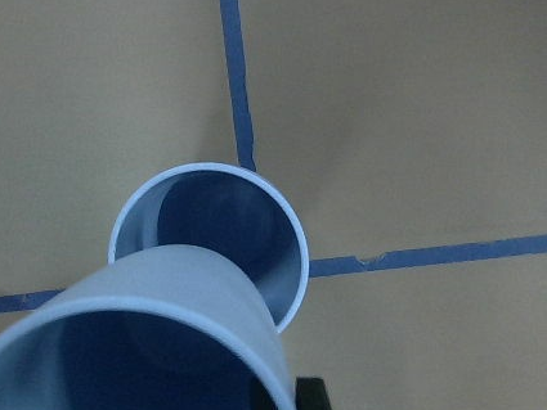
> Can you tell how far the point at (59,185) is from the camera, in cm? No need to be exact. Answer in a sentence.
The point at (59,185) appears at a camera distance of 33cm.
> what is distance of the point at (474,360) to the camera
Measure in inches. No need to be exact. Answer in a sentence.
The point at (474,360) lies at roughly 14in from the camera.
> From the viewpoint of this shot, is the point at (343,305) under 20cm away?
No
